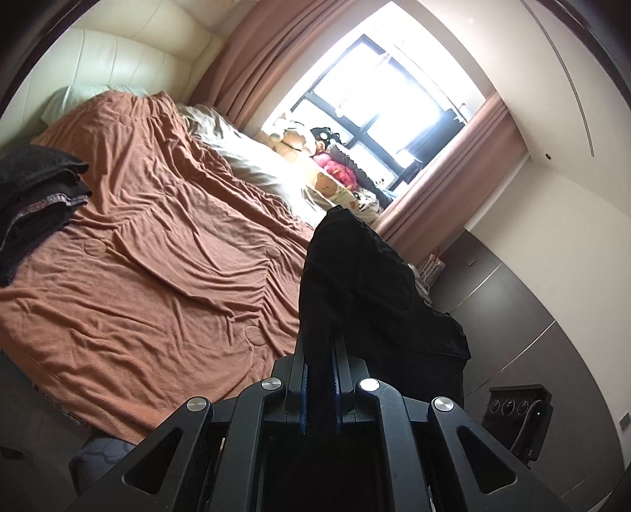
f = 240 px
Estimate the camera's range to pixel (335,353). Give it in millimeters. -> About 101 mm.
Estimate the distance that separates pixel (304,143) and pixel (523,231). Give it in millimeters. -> About 1929 mm.
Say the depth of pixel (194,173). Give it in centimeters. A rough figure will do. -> About 74 cm.
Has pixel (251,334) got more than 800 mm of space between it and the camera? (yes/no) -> No.
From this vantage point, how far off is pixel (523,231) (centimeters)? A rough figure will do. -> About 146 cm.
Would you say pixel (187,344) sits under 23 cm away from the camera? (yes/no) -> No.
